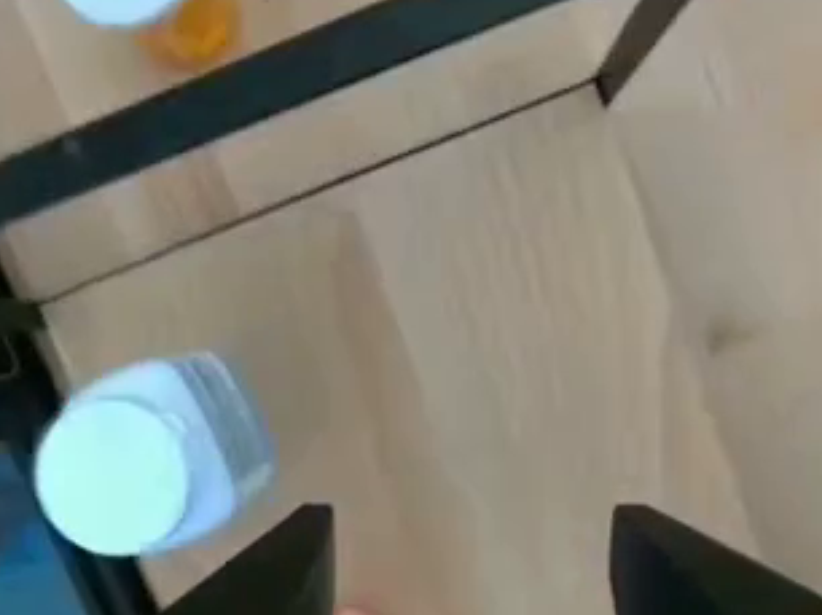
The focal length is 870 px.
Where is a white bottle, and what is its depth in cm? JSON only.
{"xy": [143, 455], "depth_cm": 20.7}
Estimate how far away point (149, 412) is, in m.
0.207
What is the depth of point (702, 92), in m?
0.311
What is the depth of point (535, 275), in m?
0.279
